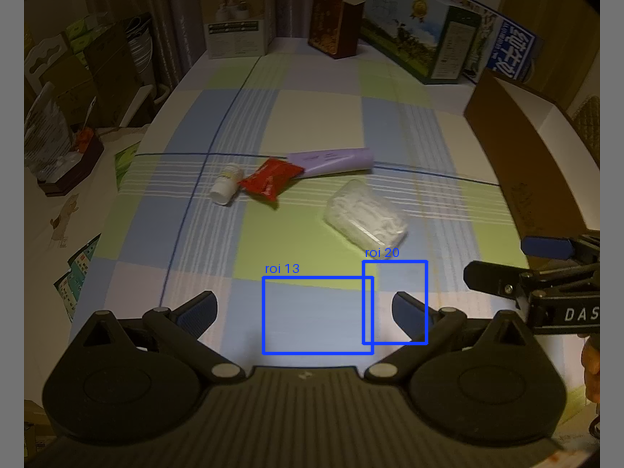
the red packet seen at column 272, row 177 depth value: 29.7 cm.
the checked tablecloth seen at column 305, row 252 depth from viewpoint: 28.1 cm.
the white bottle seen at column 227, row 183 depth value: 29.4 cm.
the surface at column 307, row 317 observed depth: 24.5 cm.
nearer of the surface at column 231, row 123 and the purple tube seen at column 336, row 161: The purple tube seen at column 336, row 161.
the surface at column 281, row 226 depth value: 29.6 cm.
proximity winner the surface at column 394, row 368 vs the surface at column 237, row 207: The surface at column 394, row 368.
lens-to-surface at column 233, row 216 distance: 29.9 cm.
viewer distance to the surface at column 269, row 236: 28.8 cm.
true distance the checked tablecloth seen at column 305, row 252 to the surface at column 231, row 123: 24.0 cm.
